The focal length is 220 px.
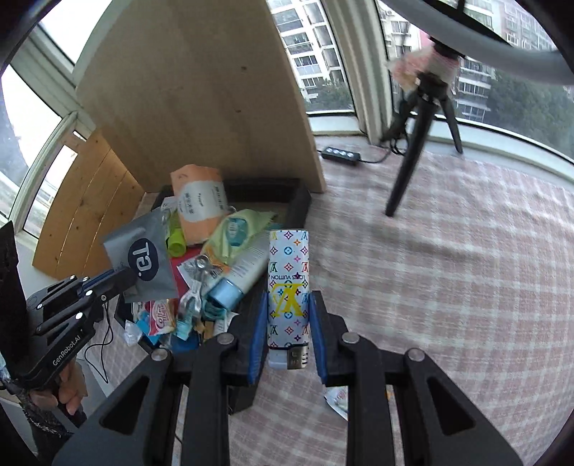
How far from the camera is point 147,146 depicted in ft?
1.23

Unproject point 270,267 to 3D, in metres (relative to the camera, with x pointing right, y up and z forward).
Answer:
(-0.010, -0.015, 0.122)

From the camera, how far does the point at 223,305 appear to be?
0.812ft

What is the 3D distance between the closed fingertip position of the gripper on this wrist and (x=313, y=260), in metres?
0.17

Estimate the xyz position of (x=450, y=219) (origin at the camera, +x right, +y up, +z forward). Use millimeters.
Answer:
(222, 27, 243)

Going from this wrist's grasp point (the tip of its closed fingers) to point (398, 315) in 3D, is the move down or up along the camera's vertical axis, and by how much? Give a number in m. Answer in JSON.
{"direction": "down", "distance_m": 0.053}

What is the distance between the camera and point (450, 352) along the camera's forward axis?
180 millimetres

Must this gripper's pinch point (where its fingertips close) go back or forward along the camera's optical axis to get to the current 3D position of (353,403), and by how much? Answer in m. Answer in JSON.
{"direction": "back", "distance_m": 0.079}

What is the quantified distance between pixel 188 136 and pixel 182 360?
357 mm

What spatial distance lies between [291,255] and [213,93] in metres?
0.25

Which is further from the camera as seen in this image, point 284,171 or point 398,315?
point 284,171

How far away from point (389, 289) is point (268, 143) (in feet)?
0.81

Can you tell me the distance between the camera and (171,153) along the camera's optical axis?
371 millimetres

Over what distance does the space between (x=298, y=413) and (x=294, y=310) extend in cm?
20.4

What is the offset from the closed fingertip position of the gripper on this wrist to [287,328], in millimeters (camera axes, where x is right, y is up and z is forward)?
(-2, -12, -15)

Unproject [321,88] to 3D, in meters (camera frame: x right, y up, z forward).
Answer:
(0.063, 0.286, 0.344)

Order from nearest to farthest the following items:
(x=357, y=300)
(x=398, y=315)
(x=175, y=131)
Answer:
(x=398, y=315) → (x=357, y=300) → (x=175, y=131)

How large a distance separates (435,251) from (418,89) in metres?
0.20

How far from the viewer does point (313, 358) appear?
24.0 centimetres

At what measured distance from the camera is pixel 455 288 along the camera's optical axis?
209 mm

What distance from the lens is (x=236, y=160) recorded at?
33.3 centimetres

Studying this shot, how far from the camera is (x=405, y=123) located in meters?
0.22

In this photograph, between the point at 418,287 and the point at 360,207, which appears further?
the point at 360,207

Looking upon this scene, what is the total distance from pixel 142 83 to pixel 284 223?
1.108 feet

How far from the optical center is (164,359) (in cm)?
6.2

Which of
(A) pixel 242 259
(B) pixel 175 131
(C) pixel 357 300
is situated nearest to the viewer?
(C) pixel 357 300

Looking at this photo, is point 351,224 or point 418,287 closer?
point 418,287
